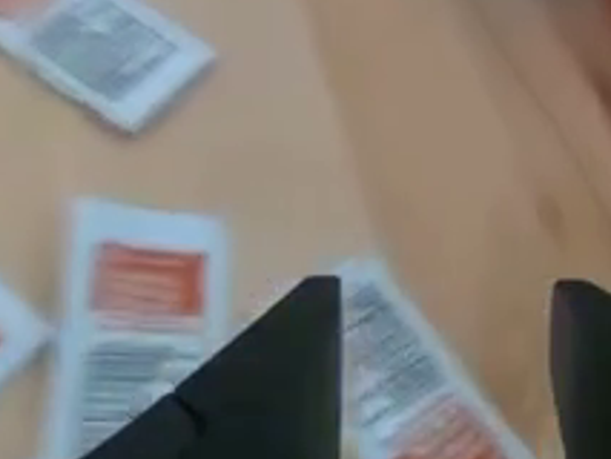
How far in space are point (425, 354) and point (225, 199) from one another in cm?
5.4

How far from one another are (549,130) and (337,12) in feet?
0.21

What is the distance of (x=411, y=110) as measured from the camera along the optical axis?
9.06 inches

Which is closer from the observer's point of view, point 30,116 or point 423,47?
point 30,116

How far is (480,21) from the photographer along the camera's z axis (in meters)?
0.25

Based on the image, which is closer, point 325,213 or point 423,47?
point 325,213

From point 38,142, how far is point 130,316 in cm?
4.4

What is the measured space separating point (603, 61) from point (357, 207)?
94 mm

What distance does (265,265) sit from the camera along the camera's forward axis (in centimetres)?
19.9

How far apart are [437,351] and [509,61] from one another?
0.292 feet

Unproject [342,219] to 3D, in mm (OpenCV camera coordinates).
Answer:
(9, -3, 209)

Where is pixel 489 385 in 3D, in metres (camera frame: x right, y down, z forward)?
(0.039, 0.033, 0.199)

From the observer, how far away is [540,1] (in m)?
0.26

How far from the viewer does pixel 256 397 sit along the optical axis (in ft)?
0.25

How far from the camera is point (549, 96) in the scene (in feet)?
0.80

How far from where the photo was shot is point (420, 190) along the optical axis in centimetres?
21.9

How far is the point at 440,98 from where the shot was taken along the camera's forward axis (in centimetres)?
23.4

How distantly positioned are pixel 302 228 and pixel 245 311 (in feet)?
0.08

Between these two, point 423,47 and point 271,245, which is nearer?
point 271,245

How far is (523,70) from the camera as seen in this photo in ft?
0.81

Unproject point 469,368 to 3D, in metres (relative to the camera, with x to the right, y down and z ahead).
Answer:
(0.035, 0.029, 0.200)
